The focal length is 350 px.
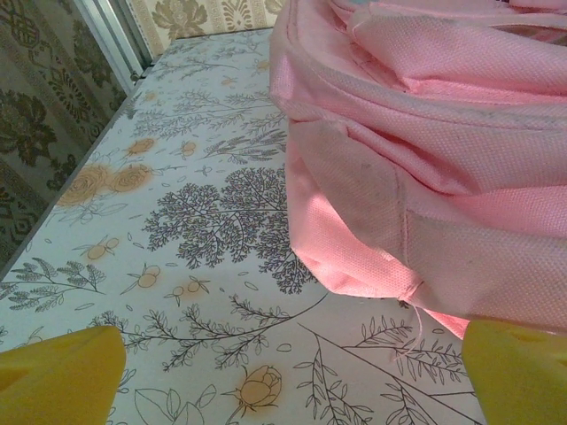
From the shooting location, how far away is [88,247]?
225mm

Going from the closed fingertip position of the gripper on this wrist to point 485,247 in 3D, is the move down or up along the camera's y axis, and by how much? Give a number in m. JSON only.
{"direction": "up", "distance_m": 0.026}

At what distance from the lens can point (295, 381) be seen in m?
0.153

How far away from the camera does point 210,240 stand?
213mm

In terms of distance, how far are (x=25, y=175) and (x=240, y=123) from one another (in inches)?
8.21

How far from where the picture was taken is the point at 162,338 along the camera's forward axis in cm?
17.5

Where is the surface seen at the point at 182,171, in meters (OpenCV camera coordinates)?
(-0.079, -0.032, 0.260)

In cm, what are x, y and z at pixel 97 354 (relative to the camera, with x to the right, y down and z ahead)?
(-4.6, 3.5, 8.3)

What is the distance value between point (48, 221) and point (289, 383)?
21.0 centimetres

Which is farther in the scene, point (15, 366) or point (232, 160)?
point (232, 160)

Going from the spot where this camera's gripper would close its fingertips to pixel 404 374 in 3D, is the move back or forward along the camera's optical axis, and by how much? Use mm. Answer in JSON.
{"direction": "forward", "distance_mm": 53}

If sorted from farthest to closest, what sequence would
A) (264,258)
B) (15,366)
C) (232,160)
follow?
(232,160) > (264,258) > (15,366)

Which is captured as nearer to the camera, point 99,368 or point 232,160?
point 99,368

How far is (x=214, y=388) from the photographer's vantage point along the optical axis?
0.156m

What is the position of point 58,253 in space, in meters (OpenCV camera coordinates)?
(-0.150, 0.027, 0.225)

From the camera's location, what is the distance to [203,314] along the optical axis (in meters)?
0.181

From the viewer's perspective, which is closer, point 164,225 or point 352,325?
point 352,325

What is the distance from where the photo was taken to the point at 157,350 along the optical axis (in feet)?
0.565

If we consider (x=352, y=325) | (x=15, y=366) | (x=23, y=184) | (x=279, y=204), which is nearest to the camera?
(x=15, y=366)

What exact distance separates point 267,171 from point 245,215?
1.63 inches

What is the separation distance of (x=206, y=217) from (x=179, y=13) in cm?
31.7

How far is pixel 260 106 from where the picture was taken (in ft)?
0.990

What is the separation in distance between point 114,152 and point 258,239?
0.167 meters

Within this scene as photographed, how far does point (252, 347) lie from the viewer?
16.6 centimetres

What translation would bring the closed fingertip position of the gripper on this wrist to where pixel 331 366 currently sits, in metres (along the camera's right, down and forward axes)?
(0.019, 0.035, 0.061)

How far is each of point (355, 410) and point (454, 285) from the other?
3.22 inches

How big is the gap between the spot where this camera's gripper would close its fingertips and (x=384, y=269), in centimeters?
3.8
